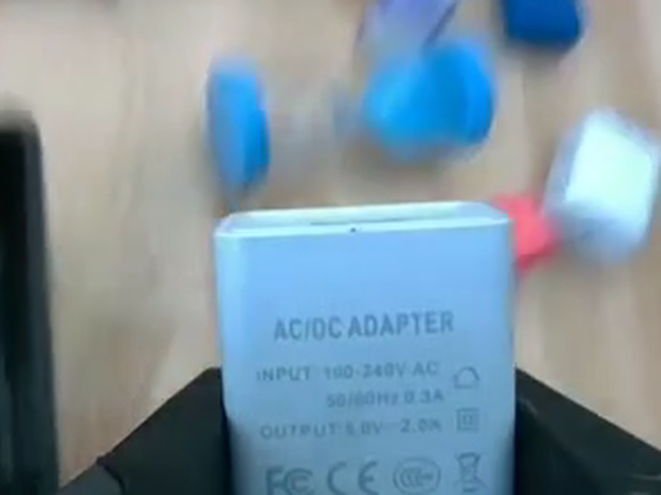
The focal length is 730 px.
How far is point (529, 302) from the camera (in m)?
0.292
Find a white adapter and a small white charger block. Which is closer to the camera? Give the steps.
White adapter: at (365, 289), depth ~ 8.4 cm
Small white charger block: at (603, 183), depth ~ 28.7 cm
Compare the depths: 8.4 < 28.7
Answer: white adapter
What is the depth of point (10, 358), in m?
0.229
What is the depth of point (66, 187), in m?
0.255
